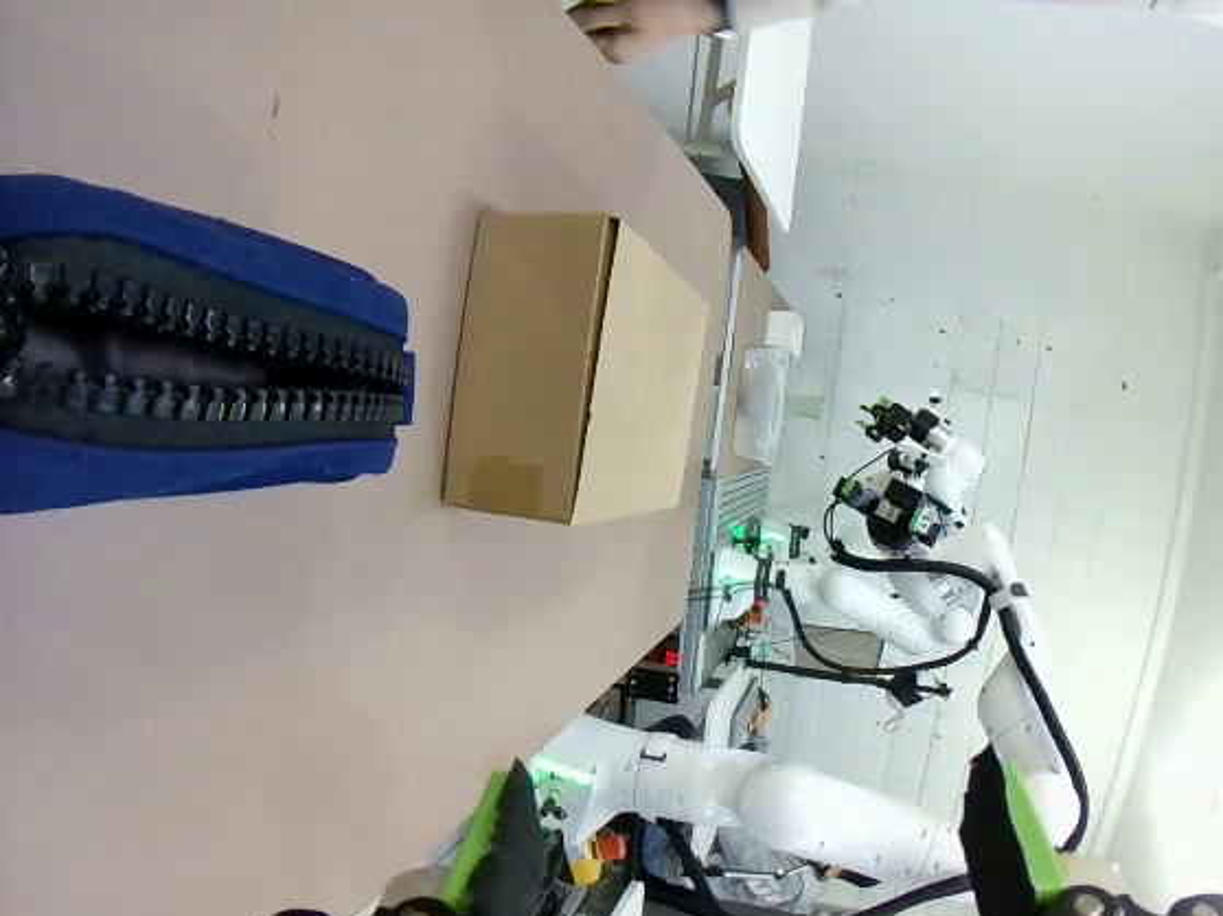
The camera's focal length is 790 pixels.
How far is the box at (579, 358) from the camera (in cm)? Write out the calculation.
Physical size: about 17.6 cm
Opposite edges: (557, 520), (600, 216)
Size in the image = sqrt((600 - 557)^2 + (520 - 216)^2) = 307 px
Distance = focal length * physical size / size in the image = 790 * 17.6 / 307 = 45.3 cm
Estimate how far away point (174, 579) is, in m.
0.27
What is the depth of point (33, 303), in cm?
11.9
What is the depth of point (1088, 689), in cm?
340.5
